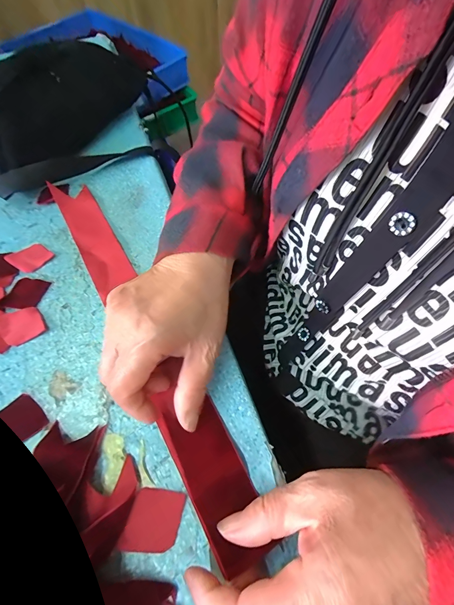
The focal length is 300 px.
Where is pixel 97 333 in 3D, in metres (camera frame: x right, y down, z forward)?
(-0.116, 0.028, 0.267)

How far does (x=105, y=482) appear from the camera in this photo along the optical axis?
0.683ft

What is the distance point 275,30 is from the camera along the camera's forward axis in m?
0.178

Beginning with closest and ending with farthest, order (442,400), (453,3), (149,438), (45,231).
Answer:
(453,3) → (442,400) → (149,438) → (45,231)

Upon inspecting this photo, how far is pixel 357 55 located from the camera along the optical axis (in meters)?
0.138

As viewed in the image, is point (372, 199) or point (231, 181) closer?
point (372, 199)

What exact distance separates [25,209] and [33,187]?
27mm

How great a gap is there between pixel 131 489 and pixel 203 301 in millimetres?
137

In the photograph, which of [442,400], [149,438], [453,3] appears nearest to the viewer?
[453,3]

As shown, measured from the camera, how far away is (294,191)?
190 millimetres

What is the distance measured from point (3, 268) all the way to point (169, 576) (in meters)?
0.298

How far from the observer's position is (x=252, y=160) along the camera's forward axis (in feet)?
0.788

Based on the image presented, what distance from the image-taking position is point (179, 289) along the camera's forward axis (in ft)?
0.661

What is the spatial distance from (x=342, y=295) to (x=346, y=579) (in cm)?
14.4

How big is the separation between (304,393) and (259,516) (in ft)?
0.498

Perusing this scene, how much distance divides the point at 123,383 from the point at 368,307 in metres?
0.164

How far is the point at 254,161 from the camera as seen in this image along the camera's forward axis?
241 mm

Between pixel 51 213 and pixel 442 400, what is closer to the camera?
pixel 442 400

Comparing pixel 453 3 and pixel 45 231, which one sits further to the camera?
pixel 45 231

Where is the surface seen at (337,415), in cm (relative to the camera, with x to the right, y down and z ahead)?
(10.8, 11.0, 29.0)

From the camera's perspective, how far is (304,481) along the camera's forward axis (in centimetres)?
17.4

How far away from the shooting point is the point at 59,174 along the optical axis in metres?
0.351

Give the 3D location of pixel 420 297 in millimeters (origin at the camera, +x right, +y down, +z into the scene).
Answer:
(104, -2, 160)
